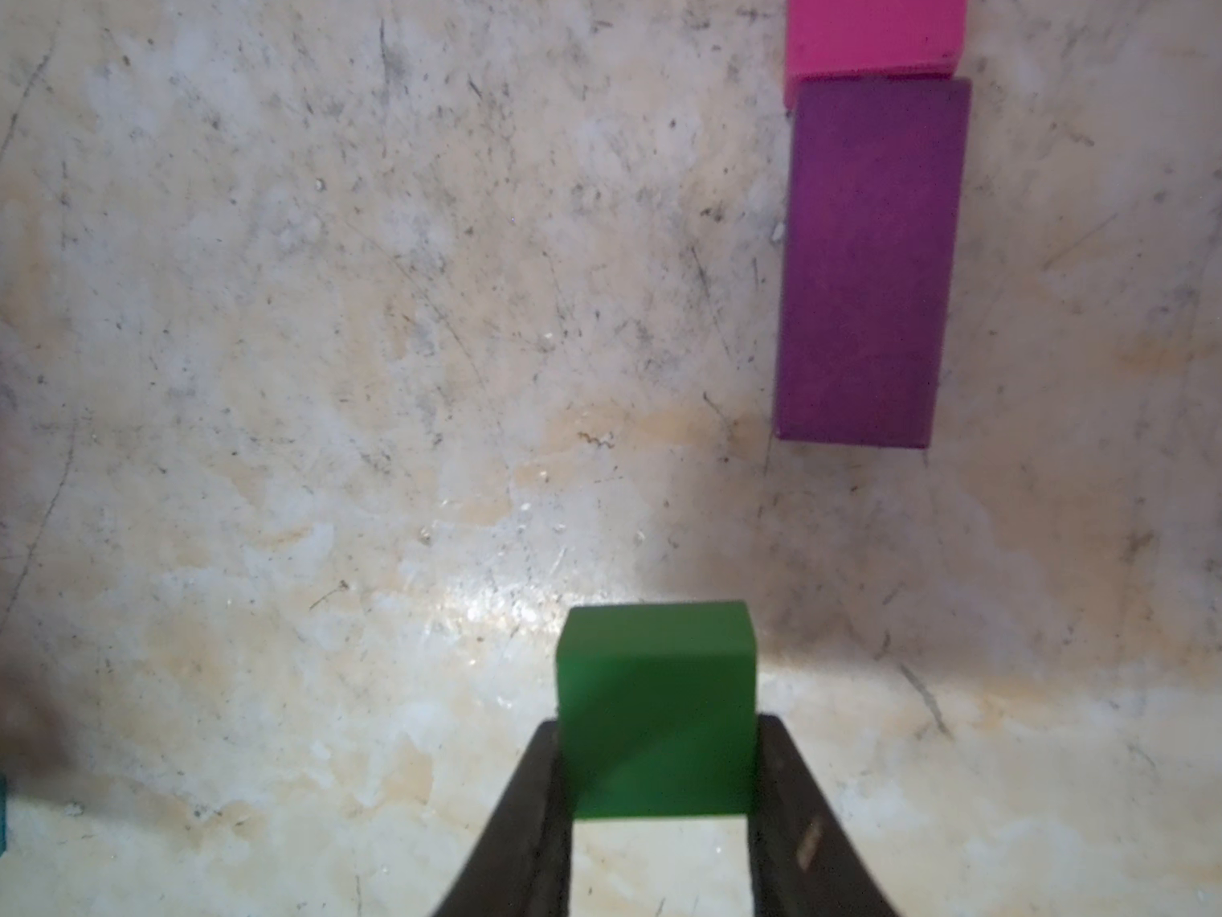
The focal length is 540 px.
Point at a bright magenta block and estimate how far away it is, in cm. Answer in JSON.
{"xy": [876, 33], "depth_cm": 9.3}
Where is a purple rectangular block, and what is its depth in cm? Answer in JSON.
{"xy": [867, 265], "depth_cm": 9.9}
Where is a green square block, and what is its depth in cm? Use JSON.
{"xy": [654, 674], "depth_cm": 8.3}
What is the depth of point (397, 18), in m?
0.121
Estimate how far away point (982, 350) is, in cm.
11.2
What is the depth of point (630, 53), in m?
0.114
